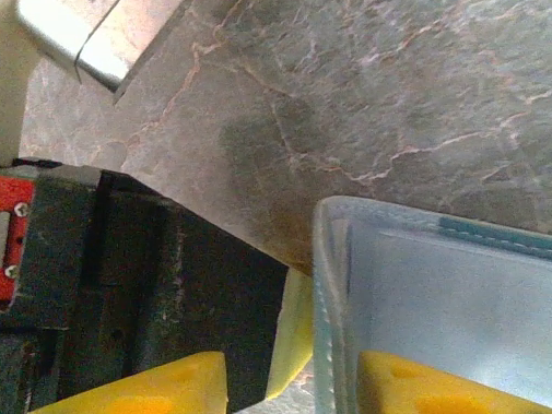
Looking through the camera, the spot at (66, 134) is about 23.1 cm away.
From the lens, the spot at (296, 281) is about 11.2 cm away.
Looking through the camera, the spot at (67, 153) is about 23.6 cm away.
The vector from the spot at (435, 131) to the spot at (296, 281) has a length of 5.2 cm.
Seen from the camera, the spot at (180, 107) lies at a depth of 16.4 cm.
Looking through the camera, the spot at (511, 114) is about 9.2 cm away.
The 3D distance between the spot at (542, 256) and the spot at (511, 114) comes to 3.3 cm.
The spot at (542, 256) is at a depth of 9.5 cm.
